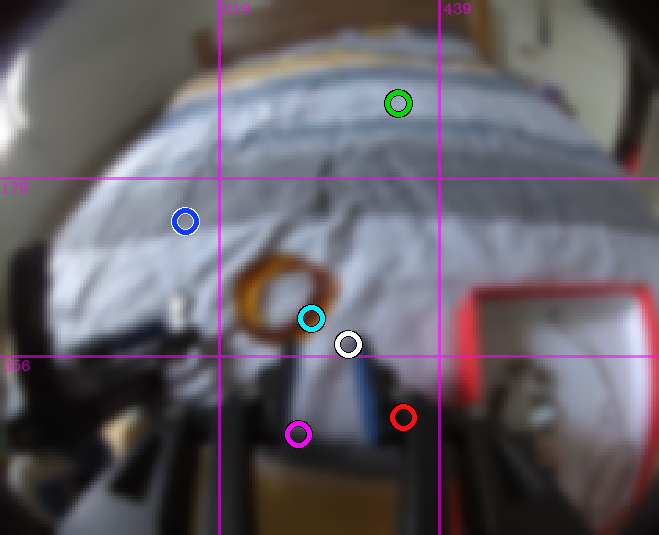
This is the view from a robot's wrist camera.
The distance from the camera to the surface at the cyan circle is 17.8 cm.
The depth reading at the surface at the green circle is 40.4 cm.
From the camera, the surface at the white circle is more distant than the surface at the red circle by 9.4 cm.
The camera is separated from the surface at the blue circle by 28.1 cm.
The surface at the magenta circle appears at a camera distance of 13.5 cm.
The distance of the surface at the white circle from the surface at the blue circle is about 25.4 cm.
